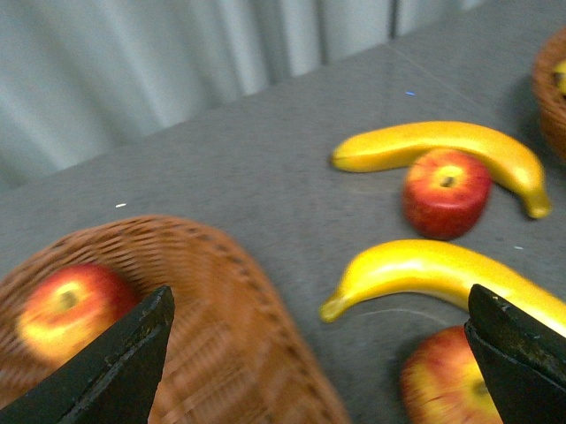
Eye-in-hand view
**What is the forward (approach-axis) distance from the jaw tips to the banana at (390, 147)?**
251 millimeters ahead.

**I need to center on the banana at (390, 147). Shift left or right?**
My answer: right.

**Lining up with the apple basket at (240, 366) — what's the left/right and up/down move for the gripper?**
You'd go 38 millimeters left and 147 millimeters down.

